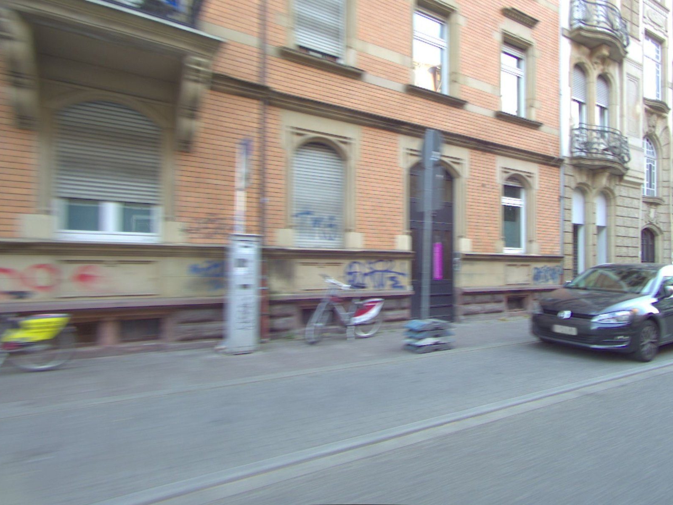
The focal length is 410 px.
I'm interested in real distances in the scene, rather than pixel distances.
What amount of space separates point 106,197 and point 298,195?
10.1 ft

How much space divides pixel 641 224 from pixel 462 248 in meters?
9.19

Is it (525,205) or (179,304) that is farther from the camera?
(525,205)

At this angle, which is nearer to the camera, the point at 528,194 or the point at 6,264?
the point at 6,264

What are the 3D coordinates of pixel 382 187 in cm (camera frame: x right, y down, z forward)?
(95, -128, 847)

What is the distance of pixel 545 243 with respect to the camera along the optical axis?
36.4 feet

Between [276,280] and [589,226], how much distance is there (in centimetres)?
1006

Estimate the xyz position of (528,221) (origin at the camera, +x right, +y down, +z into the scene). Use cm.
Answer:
(516, -80, 1085)

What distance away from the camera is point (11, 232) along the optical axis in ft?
18.3

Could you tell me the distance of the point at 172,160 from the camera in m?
6.50

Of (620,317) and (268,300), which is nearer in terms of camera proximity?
(620,317)

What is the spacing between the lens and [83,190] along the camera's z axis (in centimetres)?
615

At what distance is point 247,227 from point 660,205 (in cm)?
1545

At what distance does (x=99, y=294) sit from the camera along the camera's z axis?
5.99m

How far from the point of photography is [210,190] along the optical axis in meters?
6.77

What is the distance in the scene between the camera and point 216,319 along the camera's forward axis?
677 cm

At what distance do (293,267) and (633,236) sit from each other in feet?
40.3

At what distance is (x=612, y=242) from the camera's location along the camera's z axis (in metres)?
12.8

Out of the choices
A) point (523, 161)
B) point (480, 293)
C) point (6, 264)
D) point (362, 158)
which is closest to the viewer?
point (6, 264)

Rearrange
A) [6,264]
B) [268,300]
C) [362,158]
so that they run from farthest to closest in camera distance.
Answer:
1. [362,158]
2. [268,300]
3. [6,264]

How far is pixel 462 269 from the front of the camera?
9.58 meters

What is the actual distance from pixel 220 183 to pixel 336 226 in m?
2.44

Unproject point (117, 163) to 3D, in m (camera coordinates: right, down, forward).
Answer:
(-3.23, -1.26, 6.36)
